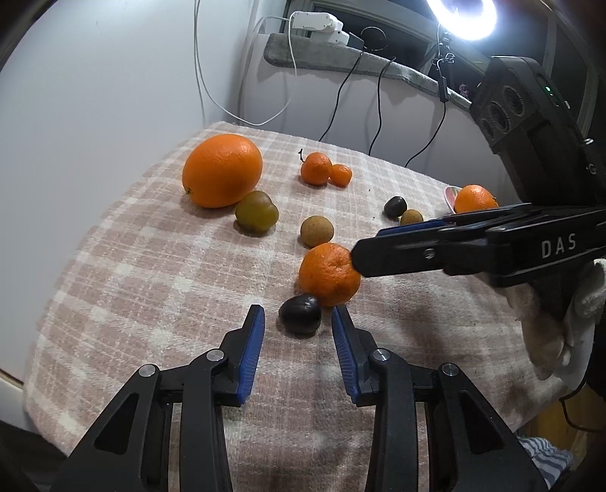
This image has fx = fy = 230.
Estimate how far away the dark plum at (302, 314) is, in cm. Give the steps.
Real size ≈ 2.4 cm
Edge pixels: (278, 311), (321, 317)
Apparent size = √((321 − 278)² + (317 − 311)²) = 43 px
Distance = focal length × real size / apparent size = 230 × 2.4 / 43 = 12.8 cm
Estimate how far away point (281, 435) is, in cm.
8.8
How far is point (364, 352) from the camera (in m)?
0.078
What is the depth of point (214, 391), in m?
0.064
